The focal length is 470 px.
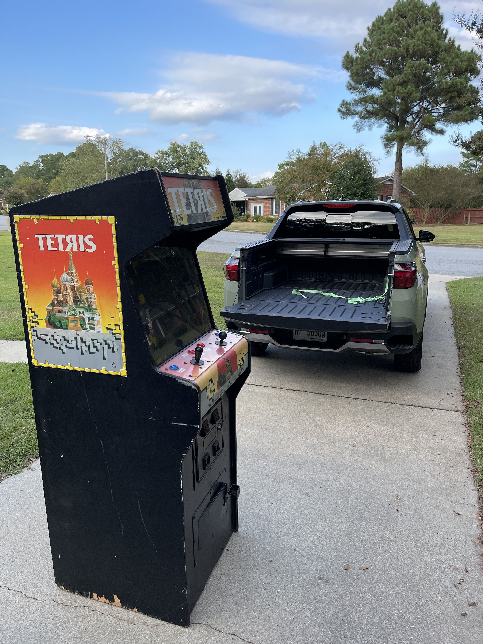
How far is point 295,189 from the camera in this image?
36969mm

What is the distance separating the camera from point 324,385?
5016mm

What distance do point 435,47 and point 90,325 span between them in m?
32.9

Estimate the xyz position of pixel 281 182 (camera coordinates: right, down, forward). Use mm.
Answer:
(3218, -11352, 38281)

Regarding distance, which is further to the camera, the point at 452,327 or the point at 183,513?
the point at 452,327

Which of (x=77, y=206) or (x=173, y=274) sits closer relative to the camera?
(x=77, y=206)

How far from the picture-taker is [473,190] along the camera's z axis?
44.9 meters

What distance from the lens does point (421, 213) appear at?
46.3 metres

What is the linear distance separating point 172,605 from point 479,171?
176 feet

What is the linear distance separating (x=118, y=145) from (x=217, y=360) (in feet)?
216

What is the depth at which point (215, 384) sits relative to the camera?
2.01 meters

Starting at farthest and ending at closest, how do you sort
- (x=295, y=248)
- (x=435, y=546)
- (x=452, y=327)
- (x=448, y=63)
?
(x=448, y=63) → (x=452, y=327) → (x=295, y=248) → (x=435, y=546)

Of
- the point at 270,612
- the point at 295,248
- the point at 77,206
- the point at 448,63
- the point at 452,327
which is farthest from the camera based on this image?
the point at 448,63

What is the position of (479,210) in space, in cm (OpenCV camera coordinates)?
(2294, -1076, 4553)

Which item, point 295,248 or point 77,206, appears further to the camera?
point 295,248

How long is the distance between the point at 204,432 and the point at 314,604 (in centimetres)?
97

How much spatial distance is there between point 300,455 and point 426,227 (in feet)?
139

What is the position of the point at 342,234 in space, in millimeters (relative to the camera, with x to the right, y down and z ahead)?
(1294, -1118, 6047)

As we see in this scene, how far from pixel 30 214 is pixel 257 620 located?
201 cm

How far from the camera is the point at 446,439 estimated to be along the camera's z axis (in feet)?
12.6

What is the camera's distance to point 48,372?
6.71 ft

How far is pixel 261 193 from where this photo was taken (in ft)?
205

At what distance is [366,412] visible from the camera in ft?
14.3
